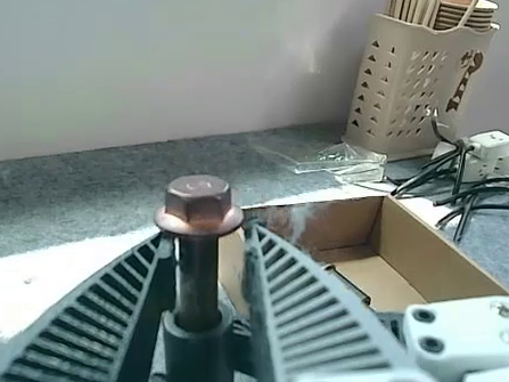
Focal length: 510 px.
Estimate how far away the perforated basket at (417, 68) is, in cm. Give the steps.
Actual span ≈ 15.2 cm
Edge pixels: (402, 157), (433, 30)
Span in pixels = √((433 - 402)² + (157 - 30)²) = 131 px
Depth = focal length × actual span / span in pixels = 510 × 15.2 / 131 = 59.2 cm
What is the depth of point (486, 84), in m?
0.803
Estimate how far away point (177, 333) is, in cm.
12.9
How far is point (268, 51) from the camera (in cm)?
59.0
